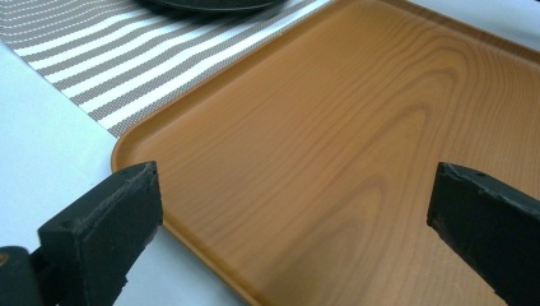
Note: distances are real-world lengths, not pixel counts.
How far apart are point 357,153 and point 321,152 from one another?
2.6 centimetres

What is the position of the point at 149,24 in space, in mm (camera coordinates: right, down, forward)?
(-120, -127, 273)

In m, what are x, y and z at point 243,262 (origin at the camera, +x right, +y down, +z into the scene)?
(-0.014, 0.056, 0.143)

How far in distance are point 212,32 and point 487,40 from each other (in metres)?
0.309

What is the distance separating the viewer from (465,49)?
305 mm

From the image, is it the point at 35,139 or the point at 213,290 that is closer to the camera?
the point at 213,290

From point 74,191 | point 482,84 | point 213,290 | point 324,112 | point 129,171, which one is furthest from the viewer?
point 482,84

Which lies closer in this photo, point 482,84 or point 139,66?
point 139,66

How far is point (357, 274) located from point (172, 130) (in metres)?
0.146

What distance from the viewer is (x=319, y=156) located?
0.191 metres

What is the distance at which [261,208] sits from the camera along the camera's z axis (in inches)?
6.41

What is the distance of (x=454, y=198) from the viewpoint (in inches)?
3.11

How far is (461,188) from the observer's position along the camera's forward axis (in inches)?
3.01

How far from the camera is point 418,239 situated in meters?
0.161

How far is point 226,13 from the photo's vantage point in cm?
30.2

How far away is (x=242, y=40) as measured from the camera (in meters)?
0.275

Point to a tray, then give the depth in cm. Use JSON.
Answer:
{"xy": [331, 145], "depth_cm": 19.8}

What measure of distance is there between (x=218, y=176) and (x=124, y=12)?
225mm
